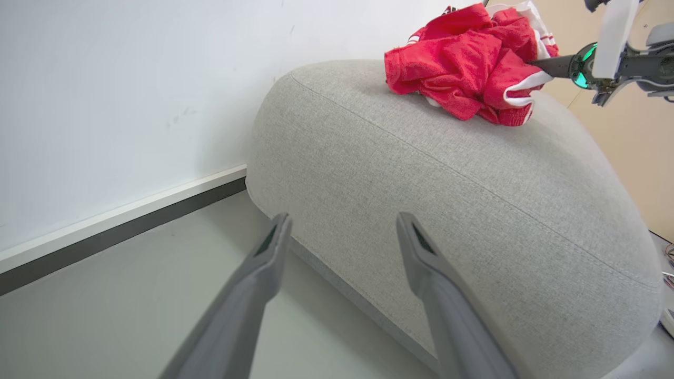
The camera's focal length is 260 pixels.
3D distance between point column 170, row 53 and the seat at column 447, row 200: 40.7 centimetres
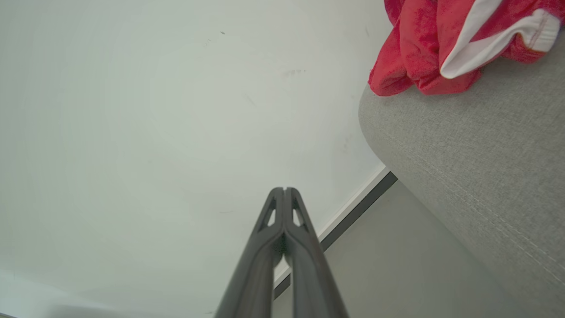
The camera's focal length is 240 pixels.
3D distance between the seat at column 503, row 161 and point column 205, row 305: 102.0 centimetres
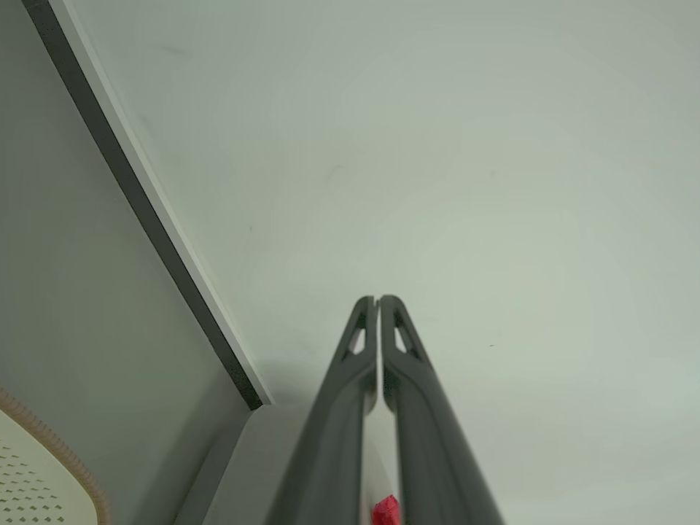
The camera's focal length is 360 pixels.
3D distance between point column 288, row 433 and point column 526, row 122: 65.0 centimetres
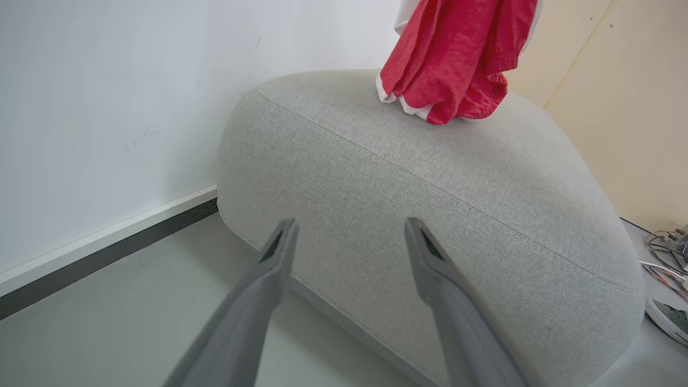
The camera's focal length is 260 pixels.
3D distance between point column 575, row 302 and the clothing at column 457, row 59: 27.3 centimetres
